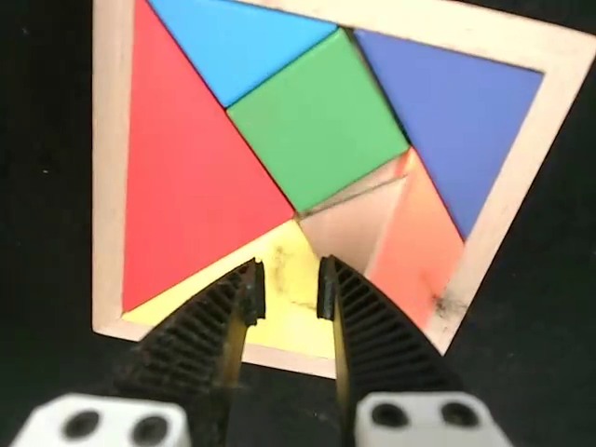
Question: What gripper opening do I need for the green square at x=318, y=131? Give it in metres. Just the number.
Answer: 0.039

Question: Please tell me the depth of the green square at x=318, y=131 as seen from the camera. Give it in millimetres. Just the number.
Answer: 123

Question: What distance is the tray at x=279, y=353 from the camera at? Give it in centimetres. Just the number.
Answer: 16.0

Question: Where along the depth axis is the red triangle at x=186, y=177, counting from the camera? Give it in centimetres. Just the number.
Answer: 13.1

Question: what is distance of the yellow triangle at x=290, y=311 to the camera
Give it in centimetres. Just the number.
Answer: 15.2

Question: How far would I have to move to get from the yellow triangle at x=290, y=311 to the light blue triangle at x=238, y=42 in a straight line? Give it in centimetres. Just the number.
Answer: 9.0

